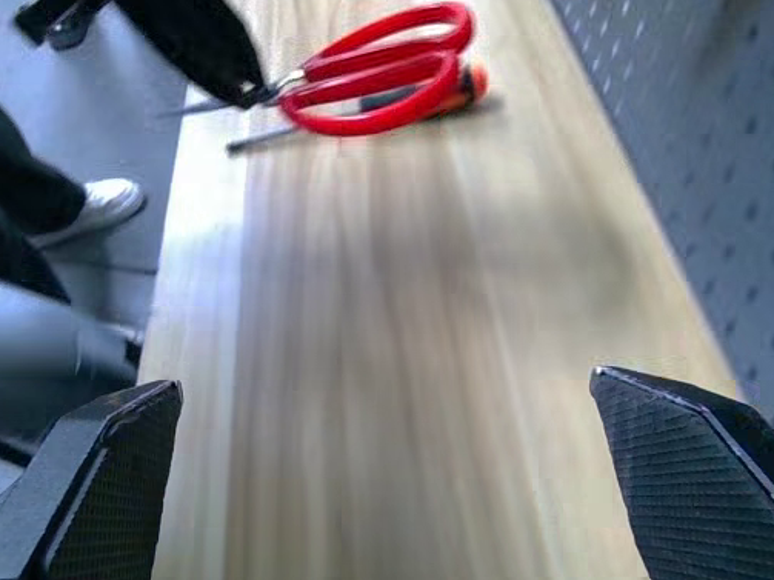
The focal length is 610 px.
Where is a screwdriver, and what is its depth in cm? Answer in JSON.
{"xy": [473, 86], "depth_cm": 40.4}
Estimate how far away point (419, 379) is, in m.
0.30
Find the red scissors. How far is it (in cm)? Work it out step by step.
Location: (353, 70)
Opposite edges: (286, 115), (468, 42)
Apparent span = sqrt((468 - 286)^2 + (115 - 42)^2) = 196 px
True span ≈ 9.9 cm
Depth = focal length * true span / apparent span = 610 * 9.9 / 196 = 30.8 cm
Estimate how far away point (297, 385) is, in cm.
31.4
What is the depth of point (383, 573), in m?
0.26
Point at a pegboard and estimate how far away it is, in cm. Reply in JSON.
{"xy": [713, 77], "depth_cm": 28.2}
